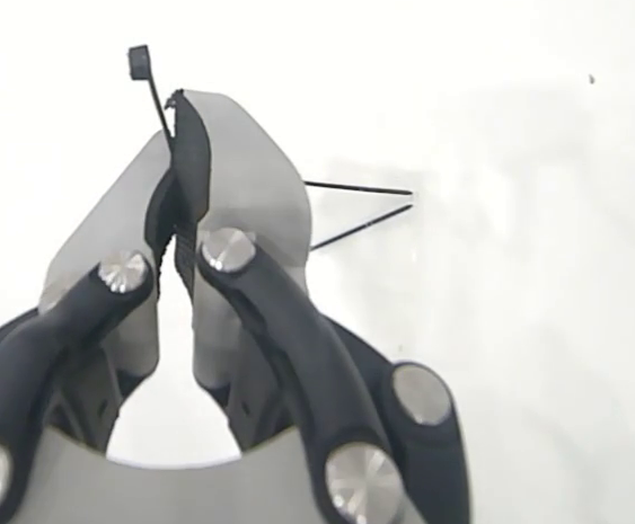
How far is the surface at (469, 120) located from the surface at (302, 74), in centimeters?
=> 8.3 centimeters
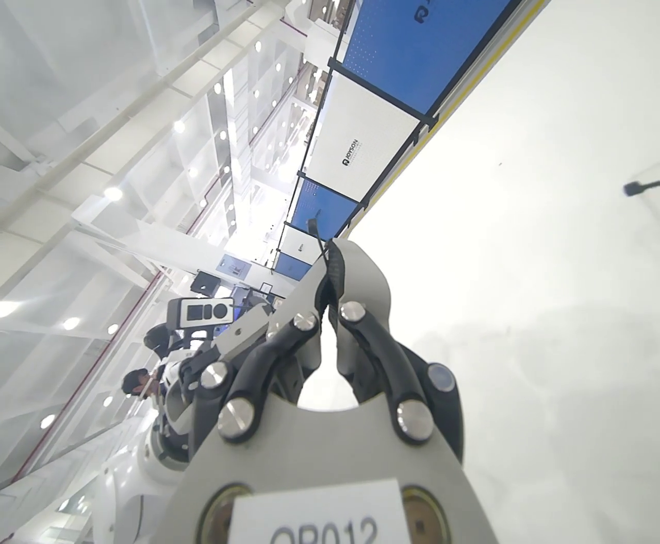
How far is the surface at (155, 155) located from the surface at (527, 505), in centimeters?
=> 714.7 centimeters
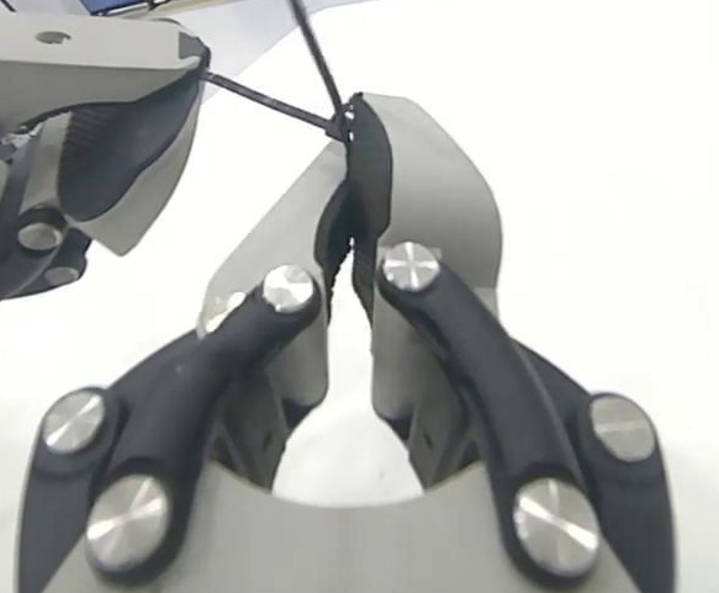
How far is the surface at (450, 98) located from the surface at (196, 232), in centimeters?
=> 22.7 centimeters
